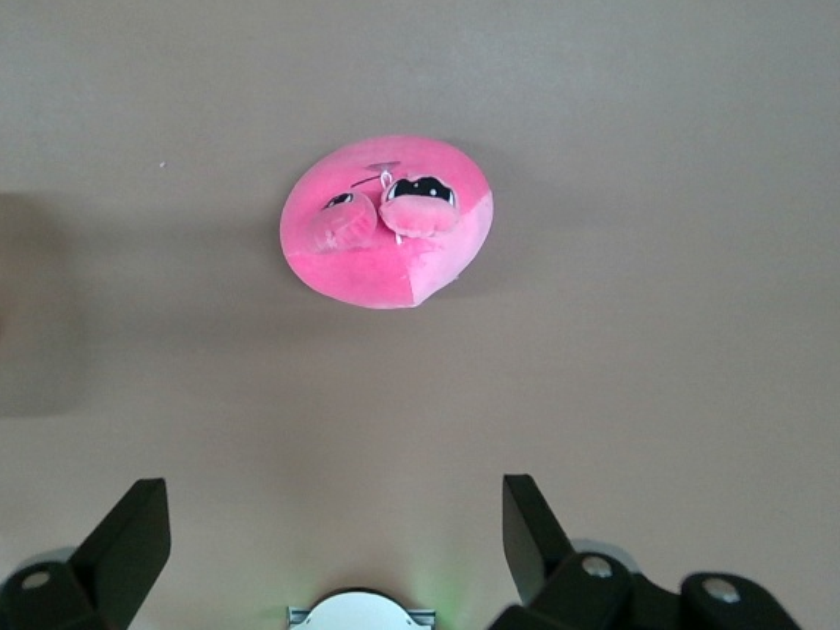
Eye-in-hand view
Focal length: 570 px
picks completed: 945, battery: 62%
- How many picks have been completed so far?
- 945 picks have been completed.
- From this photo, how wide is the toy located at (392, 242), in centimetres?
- I'd put it at 18.3 centimeters.
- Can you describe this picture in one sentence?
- A soft, rounded plush toy with cartoon eyes lies on a plain greyish surface, with black gripper fingers visible along the bottom edge.
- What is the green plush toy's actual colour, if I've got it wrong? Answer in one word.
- Pink
